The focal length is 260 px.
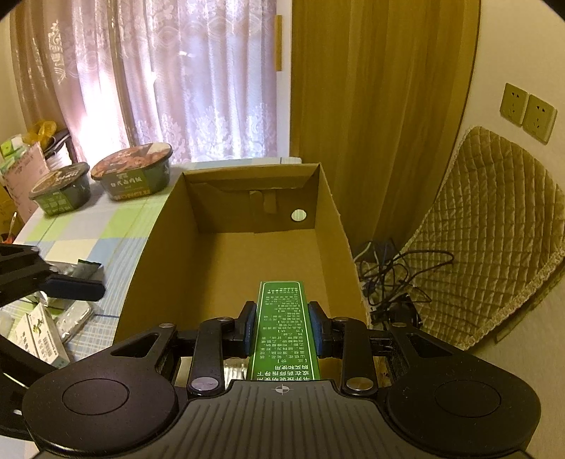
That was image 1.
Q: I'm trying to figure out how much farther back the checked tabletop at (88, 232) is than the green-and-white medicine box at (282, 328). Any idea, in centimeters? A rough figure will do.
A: Roughly 35 centimetres farther from the camera.
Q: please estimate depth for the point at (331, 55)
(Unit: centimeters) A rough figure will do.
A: I'd say 47 centimetres.
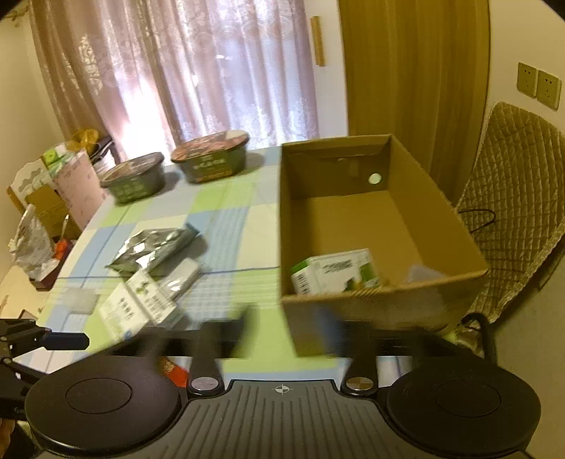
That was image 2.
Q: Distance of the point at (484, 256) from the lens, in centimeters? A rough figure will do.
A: 64 centimetres from the camera.
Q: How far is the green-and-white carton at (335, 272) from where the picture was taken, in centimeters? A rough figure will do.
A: The green-and-white carton at (335, 272) sits about 27 centimetres away.
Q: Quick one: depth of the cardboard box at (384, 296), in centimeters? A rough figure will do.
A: Roughly 21 centimetres from the viewpoint.
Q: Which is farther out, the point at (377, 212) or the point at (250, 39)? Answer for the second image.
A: It would be the point at (250, 39).
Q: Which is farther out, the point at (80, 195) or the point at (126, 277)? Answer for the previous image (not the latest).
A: the point at (80, 195)
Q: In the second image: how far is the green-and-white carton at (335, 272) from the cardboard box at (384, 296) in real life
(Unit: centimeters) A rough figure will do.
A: My estimate is 7 centimetres.
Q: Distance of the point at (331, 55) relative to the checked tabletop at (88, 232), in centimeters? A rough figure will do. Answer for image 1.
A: Close to 66 centimetres.
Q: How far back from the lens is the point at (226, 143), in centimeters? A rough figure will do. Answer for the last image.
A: Its depth is about 60 centimetres.
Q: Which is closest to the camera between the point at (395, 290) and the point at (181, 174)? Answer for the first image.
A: That would be the point at (181, 174).
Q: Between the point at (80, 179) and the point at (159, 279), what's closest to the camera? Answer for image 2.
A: Closer: the point at (159, 279)
